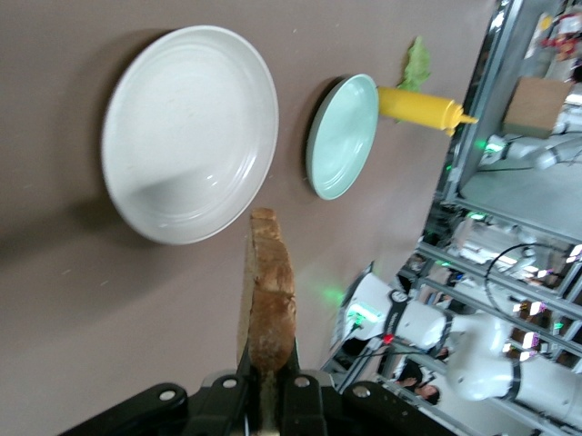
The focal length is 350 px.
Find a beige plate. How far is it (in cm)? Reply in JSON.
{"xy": [182, 136], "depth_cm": 31.6}
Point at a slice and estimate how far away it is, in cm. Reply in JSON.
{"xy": [270, 304], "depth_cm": 13.8}
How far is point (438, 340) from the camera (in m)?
0.919
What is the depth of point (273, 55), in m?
0.384
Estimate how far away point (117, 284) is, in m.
0.329
